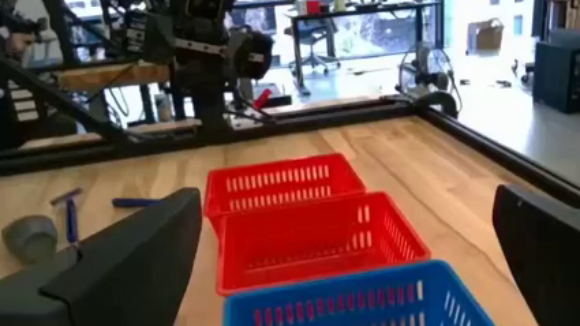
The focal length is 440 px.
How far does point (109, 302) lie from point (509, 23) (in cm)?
477.8

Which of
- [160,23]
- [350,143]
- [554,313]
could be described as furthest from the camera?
[350,143]

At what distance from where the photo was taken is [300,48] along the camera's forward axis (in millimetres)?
3839

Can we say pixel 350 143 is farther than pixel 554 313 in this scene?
Yes

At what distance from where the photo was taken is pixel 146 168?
690mm

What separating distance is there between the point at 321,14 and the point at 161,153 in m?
3.284

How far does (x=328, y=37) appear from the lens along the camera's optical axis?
12.638 ft

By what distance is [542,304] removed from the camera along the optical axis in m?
0.088

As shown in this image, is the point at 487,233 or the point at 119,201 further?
the point at 119,201

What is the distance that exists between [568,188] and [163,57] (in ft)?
1.589

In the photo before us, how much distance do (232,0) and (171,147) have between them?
0.279 meters

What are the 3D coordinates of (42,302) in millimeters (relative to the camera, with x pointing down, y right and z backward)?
(18, -32, -60)

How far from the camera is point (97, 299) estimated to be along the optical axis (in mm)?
67

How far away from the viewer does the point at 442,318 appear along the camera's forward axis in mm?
295

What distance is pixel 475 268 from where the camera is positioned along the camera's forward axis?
38.3 cm

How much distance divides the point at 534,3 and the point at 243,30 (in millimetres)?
4185

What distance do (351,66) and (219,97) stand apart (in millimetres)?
3356

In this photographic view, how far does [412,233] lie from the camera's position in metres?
0.343

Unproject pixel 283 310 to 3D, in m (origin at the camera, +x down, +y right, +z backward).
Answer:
(0.097, -0.004, -0.300)

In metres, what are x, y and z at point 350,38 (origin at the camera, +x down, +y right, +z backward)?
(-1.115, 0.542, -3.904)

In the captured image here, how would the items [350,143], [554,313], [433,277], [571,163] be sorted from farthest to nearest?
1. [571,163]
2. [350,143]
3. [433,277]
4. [554,313]

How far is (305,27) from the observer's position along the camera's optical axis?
3830mm

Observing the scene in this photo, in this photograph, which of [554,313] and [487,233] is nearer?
[554,313]
